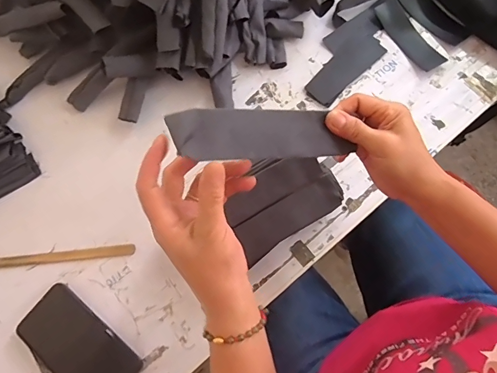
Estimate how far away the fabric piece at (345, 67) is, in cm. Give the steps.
Edge pixels: (312, 99), (376, 38)
True span ≈ 14.7 cm
Span in the image = √((376 - 312)² + (99 - 38)²) = 88 px
Focal length ≈ 390 px
Depth = focal length × true span / span in the image = 390 × 14.7 / 88 = 65.1 cm
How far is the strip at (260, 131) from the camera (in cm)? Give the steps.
Edge pixels: (173, 144), (353, 144)
True span ≈ 16.2 cm
Span in the image = 353 - 173 = 180 px
Depth = focal length × true span / span in the image = 390 × 16.2 / 180 = 35.1 cm
